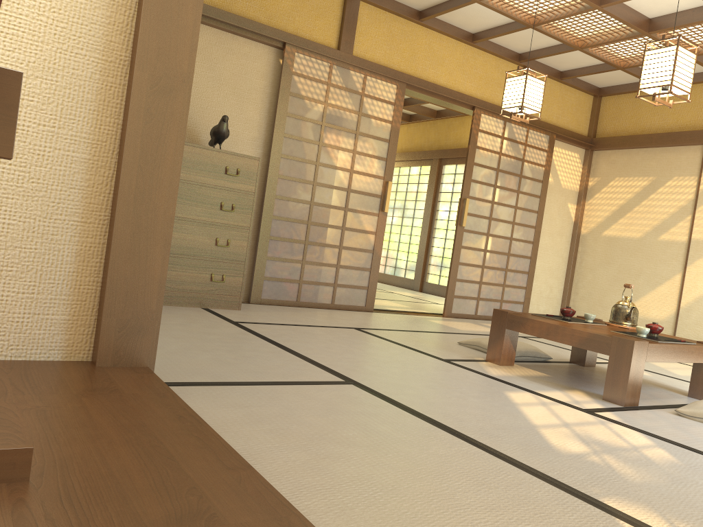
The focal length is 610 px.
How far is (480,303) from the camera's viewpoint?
22.3 feet

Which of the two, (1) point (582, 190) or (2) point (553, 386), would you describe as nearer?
(2) point (553, 386)

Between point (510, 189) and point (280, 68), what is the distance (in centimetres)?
299

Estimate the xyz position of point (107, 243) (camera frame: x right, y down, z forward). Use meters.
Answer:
(-0.80, -0.07, 2.01)

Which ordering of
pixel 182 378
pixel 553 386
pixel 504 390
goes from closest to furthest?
pixel 182 378, pixel 504 390, pixel 553 386

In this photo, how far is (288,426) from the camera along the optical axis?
6.75ft

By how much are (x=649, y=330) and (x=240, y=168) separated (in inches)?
118

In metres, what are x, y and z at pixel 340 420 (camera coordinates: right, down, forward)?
(-0.04, 0.57, 2.21)

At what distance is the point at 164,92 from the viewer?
199cm

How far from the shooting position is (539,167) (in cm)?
709

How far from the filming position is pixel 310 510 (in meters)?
1.45

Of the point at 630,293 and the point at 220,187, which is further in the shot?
the point at 630,293

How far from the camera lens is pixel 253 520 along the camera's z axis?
1084mm

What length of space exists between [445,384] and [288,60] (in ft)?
11.0

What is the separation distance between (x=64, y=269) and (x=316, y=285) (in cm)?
373

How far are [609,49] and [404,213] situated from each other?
16.6 ft

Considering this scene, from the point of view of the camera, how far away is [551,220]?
7.45 meters

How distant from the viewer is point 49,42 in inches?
73.4

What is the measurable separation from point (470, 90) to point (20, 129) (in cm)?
540

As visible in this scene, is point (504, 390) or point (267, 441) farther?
point (504, 390)

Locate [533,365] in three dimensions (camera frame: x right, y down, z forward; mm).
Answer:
(1224, 687, 4103)

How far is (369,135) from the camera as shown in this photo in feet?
18.9

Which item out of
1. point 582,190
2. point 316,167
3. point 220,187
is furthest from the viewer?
point 582,190
